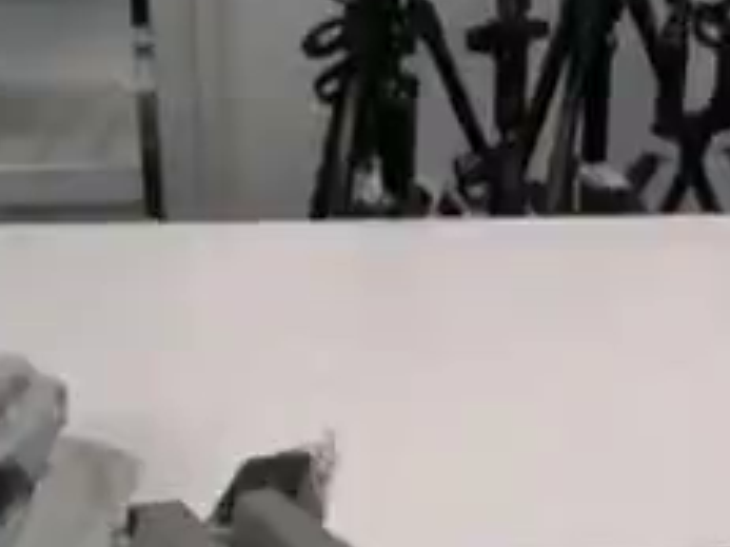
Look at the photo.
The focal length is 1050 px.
Q: Tell me the distance from the viewpoint to point (349, 362). Report lengths in feet. Use a full sentence.
A: Looking through the camera, point (349, 362) is about 1.7 feet away.
Q: depth from camera for point (671, 30)
Report lengths in feet. Use a full sentence.
A: Relative to the camera, point (671, 30) sits at a depth of 4.3 feet.
Q: Tell me if point (282, 422) is nearer to the camera than 2.3 feet.
A: yes
Q: Report the depth value at point (342, 156). Report lengths in feet. Use a full sentence.
A: The distance between the lens and point (342, 156) is 3.9 feet.
